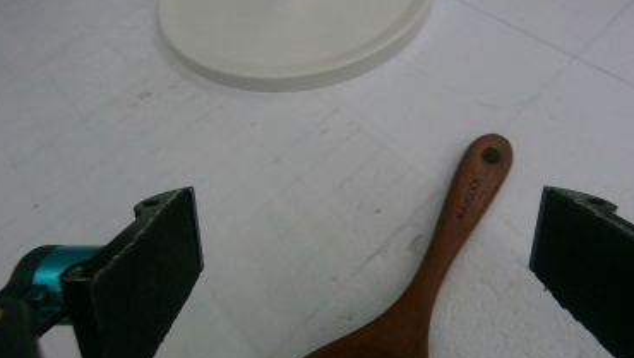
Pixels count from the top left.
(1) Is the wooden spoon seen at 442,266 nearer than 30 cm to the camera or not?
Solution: yes
